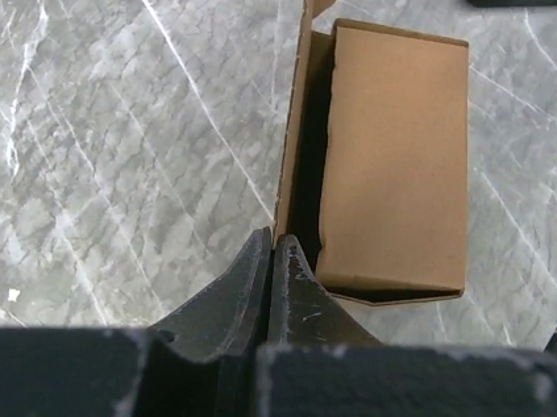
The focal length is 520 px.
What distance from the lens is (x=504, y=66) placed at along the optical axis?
0.329 meters

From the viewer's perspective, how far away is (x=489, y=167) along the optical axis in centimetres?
31.4

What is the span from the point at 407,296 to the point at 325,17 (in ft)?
0.664

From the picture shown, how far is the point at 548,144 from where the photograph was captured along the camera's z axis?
0.321 m

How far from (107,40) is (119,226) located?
116mm

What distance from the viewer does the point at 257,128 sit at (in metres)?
0.307

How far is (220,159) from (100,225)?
7.6 centimetres

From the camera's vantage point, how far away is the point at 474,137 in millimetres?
318

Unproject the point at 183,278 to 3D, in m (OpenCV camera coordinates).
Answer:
(-0.052, 0.038, 0.287)

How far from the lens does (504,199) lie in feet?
1.020

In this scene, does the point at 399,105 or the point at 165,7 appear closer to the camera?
the point at 399,105

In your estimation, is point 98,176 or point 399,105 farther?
point 98,176

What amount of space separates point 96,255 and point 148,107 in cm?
9.0

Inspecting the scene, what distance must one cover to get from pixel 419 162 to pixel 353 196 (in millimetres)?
30

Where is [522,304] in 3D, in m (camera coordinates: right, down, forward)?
(0.143, 0.056, 0.299)

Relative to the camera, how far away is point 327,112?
0.214 m

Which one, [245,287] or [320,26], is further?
[320,26]

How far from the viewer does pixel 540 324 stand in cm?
29.7

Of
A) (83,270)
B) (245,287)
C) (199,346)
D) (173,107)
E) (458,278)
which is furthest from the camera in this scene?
(173,107)

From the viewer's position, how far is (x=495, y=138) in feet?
1.045

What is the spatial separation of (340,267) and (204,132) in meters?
0.150

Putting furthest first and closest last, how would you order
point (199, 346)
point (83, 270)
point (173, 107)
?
point (173, 107), point (83, 270), point (199, 346)

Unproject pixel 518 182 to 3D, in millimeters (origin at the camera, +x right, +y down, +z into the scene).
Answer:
(149, -16, 314)
